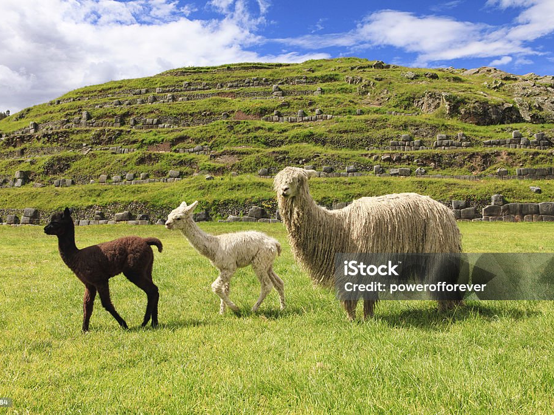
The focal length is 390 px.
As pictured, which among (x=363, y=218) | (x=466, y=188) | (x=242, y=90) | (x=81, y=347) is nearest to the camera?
(x=81, y=347)

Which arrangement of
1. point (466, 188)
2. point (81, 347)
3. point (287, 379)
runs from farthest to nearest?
point (466, 188) → point (81, 347) → point (287, 379)

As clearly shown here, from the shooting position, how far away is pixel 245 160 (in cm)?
3717

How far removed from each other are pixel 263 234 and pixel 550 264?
6.27 metres

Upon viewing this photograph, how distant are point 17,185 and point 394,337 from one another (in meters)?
44.7

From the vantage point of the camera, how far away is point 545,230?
2201 cm

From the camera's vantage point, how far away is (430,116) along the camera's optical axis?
141 feet

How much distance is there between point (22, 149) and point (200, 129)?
2259 cm

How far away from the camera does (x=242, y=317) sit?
6.67 meters

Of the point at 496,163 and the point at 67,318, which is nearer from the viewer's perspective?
the point at 67,318

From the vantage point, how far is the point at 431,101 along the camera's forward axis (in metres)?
46.0

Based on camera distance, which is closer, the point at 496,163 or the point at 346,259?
the point at 346,259

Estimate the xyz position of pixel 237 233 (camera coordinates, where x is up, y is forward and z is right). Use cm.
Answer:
(-50, 757, -77)

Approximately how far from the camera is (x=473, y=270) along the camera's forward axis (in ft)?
23.5

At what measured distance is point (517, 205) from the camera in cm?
2688

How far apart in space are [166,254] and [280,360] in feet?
39.1

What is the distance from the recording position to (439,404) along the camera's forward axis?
3.36 metres

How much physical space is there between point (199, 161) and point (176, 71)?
41075mm

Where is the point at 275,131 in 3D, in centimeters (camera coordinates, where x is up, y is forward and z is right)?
(844, 4322, -14)

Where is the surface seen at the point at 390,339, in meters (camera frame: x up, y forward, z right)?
(-1.69, 4.98, 1.44)

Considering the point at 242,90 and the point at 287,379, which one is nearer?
the point at 287,379

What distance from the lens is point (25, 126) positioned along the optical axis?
2175 inches

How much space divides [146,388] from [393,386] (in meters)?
2.46
